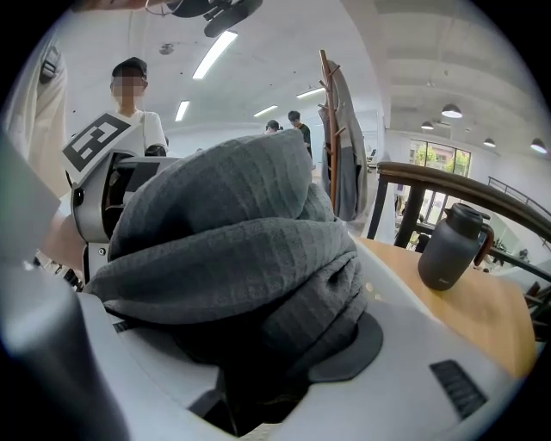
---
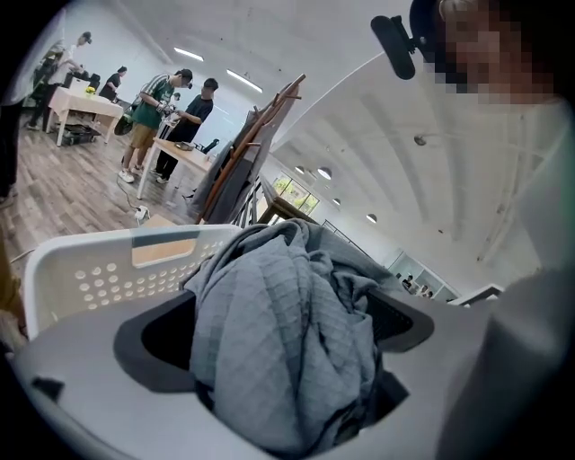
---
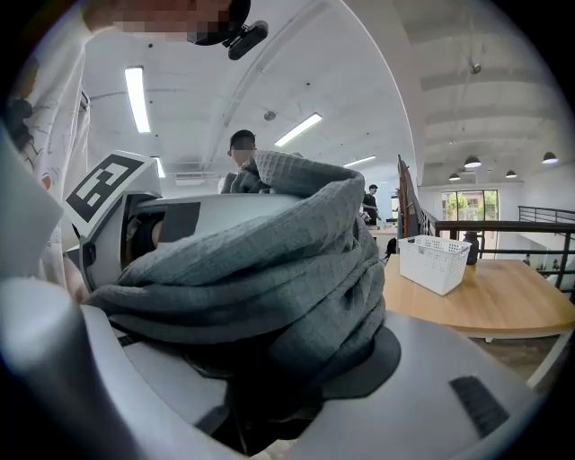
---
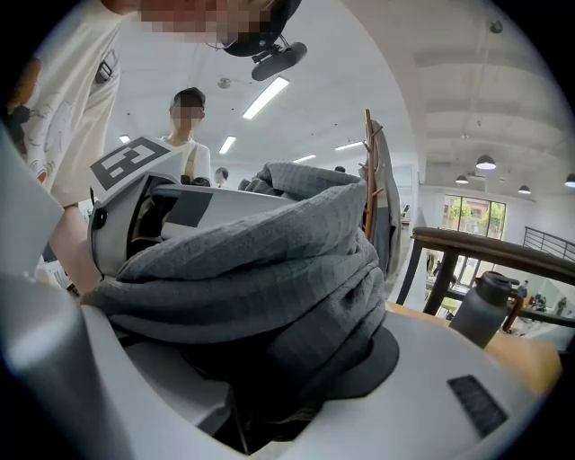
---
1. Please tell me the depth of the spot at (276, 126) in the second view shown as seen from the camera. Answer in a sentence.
It's about 2.4 ft away.
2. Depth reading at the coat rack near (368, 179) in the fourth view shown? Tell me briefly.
Close to 2.4 ft.
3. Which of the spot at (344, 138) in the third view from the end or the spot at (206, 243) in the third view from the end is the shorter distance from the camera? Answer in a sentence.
The nearer one is the spot at (206, 243) in the third view from the end.
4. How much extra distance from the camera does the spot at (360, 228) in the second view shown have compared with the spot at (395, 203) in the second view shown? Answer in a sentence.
The spot at (360, 228) in the second view shown sits 5.0 ft further back.
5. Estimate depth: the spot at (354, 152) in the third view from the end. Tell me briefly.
12.7 ft from the camera.
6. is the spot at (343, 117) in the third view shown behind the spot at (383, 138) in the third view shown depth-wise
nope
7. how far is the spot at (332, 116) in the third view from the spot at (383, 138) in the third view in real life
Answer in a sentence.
The distance is about 7.6 ft.
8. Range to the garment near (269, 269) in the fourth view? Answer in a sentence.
It's roughly 0.2 ft from the lens.
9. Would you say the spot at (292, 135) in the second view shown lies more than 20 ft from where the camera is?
nope
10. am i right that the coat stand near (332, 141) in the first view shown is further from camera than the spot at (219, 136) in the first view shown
nope
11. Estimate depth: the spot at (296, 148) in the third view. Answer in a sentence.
It's about 14.2 ft away.
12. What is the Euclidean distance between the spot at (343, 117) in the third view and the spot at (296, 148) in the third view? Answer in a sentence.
My estimate is 6.2 ft.
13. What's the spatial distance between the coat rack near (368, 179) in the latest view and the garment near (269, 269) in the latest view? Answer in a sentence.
That's roughly 3.0 ft.
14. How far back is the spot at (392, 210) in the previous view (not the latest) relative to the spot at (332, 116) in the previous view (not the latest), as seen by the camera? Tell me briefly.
Just about 5.8 ft.
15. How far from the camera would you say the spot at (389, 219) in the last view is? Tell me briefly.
Looks like 2.3 ft.
